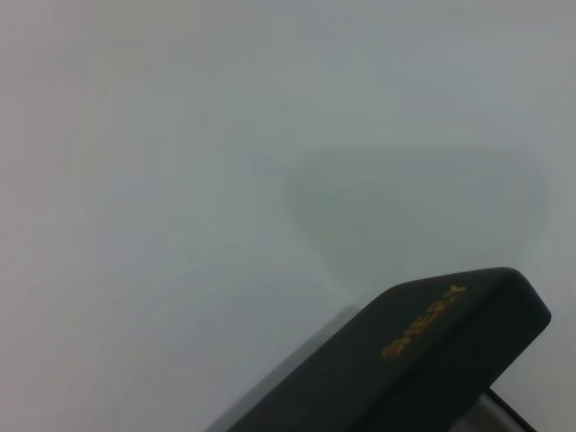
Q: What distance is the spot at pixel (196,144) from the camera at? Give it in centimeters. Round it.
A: 28 cm
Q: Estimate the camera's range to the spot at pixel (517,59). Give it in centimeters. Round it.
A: 32 cm
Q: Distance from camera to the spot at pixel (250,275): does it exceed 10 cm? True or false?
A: True
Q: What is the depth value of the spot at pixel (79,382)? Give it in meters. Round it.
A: 0.23 m
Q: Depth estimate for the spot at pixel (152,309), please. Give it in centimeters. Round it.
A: 25 cm
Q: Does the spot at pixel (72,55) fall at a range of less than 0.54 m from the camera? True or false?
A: True
